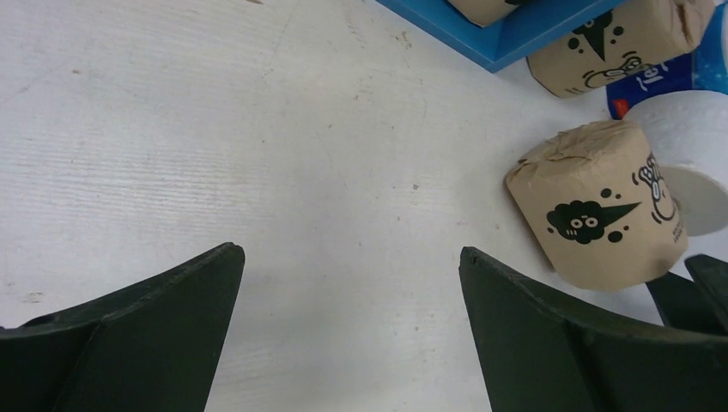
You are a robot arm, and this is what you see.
Which direction, left or right, do you sweep the printed tan roll at (x=585, y=184) to get it farther from the gripper, as the camera sees it?
right
From the camera's perspective, if the gripper moves sideways to knock the printed tan roll at (x=585, y=184) aside, is the gripper side closest to the printed tan roll at (x=585, y=184) its left or right?
right
